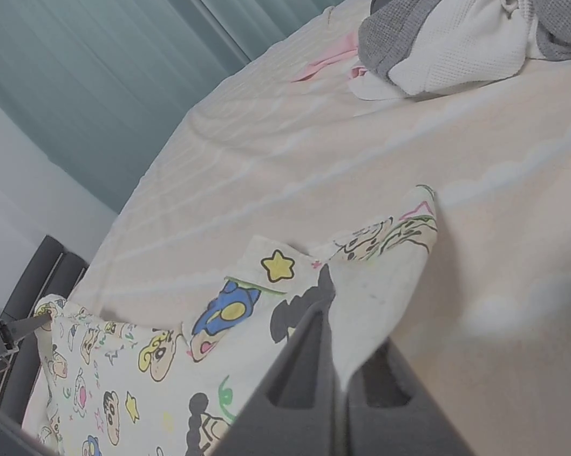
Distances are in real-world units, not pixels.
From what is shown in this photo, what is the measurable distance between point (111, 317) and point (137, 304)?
7.9 centimetres

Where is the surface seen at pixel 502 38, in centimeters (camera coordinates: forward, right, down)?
(13.7, 16.3, -13.5)

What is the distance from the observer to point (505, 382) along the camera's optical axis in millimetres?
88

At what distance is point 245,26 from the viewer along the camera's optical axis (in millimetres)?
1064

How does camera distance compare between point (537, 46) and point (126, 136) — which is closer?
point (537, 46)

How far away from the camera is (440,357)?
0.363ft

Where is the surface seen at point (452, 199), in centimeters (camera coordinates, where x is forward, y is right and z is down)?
(14.5, 9.7, -1.3)

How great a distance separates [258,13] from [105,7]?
81.5 cm

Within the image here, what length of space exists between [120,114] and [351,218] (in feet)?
5.860

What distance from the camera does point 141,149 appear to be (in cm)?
168.2

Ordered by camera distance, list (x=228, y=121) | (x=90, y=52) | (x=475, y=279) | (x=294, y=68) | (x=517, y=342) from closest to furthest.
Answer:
(x=517, y=342)
(x=475, y=279)
(x=294, y=68)
(x=228, y=121)
(x=90, y=52)

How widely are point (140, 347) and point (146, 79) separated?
151.0 centimetres

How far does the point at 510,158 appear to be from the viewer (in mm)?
127

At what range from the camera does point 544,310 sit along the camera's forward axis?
0.285ft

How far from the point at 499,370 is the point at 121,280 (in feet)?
1.690

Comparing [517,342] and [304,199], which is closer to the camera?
[517,342]

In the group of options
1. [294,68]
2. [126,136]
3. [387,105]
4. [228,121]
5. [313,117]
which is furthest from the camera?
[126,136]

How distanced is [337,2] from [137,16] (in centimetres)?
99.0

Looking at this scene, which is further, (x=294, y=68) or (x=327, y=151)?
(x=294, y=68)

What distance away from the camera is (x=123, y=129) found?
1568mm

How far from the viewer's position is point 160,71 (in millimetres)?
1274

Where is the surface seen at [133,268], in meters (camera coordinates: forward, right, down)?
(0.449, -0.250, 0.074)

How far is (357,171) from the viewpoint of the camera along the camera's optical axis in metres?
0.217
